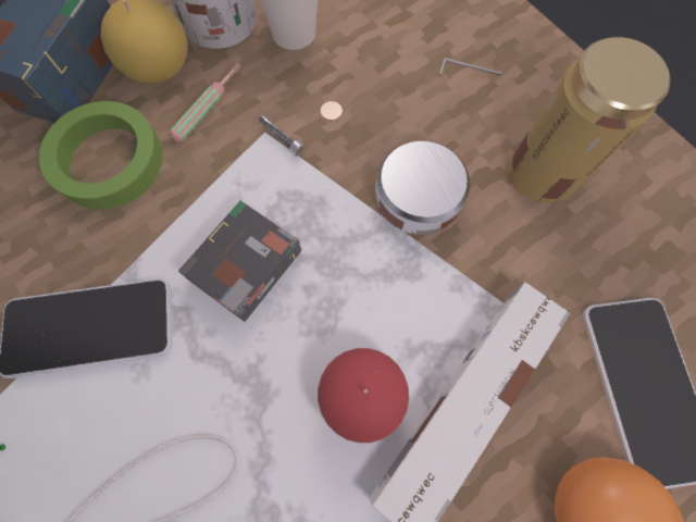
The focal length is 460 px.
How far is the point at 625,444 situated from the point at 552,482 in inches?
2.63

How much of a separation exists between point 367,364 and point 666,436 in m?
0.255

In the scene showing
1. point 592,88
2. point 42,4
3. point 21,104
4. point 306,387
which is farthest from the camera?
point 21,104

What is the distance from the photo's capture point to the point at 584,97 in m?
0.322

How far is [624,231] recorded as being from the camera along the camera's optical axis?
436mm

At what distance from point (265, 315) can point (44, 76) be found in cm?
29.8

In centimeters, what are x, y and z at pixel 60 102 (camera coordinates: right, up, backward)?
(-27.9, 15.3, -44.2)

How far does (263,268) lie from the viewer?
1.279 ft

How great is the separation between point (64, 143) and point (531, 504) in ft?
1.726

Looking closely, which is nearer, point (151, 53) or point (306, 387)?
point (306, 387)

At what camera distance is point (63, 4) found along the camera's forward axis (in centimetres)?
42.7

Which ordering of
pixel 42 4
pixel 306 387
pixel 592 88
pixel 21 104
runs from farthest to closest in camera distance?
pixel 21 104 → pixel 42 4 → pixel 306 387 → pixel 592 88

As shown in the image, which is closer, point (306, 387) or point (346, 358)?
point (346, 358)

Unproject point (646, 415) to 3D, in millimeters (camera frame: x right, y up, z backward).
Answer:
(244, -127, -373)

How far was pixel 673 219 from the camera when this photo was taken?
1.445 feet

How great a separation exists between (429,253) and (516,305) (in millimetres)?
92

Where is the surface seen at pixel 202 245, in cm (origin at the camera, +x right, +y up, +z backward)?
(-12.6, 1.4, -39.6)

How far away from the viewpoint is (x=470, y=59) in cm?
50.2

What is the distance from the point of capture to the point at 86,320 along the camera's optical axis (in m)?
0.394

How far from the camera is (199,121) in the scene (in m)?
0.468

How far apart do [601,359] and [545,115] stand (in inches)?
8.27

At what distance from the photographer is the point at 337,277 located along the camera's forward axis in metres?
0.417

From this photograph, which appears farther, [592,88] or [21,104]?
[21,104]
